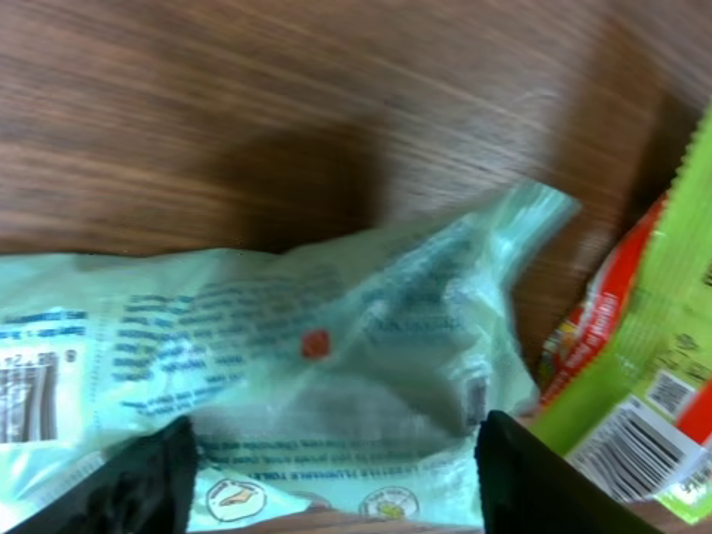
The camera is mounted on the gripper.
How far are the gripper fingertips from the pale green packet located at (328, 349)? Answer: Around 21 mm, I'd say.
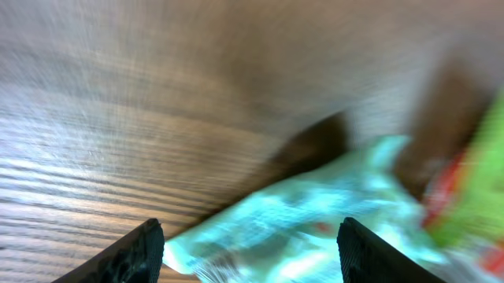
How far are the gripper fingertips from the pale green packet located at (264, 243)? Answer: Around 41 mm, I'd say.
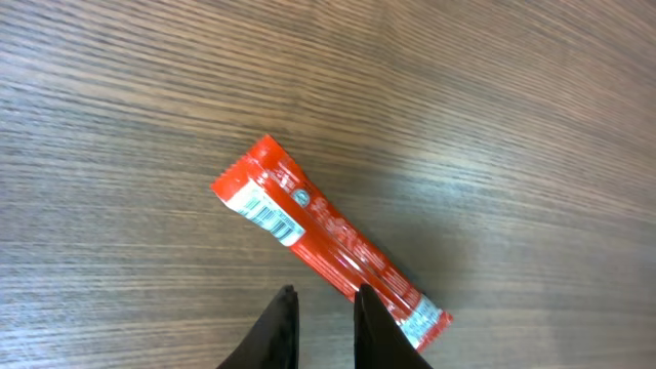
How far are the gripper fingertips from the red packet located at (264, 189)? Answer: Around 61 mm, I'd say.
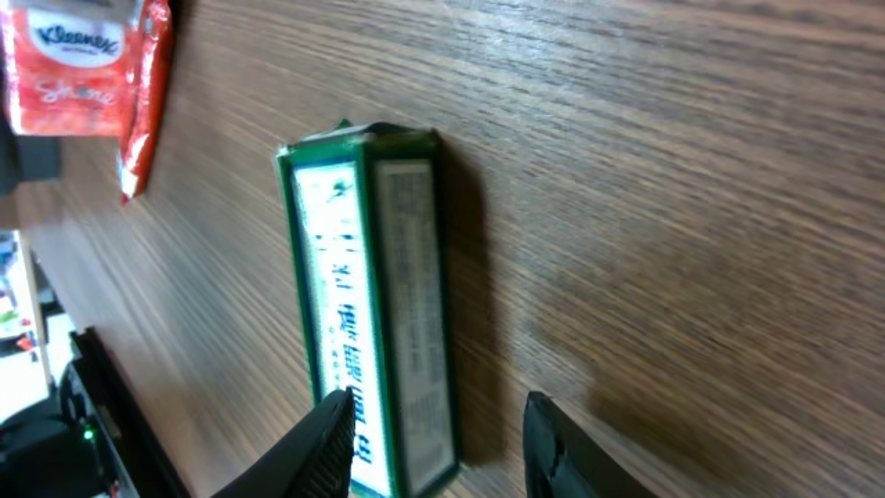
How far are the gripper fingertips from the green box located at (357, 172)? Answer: Around 54 mm, I'd say.
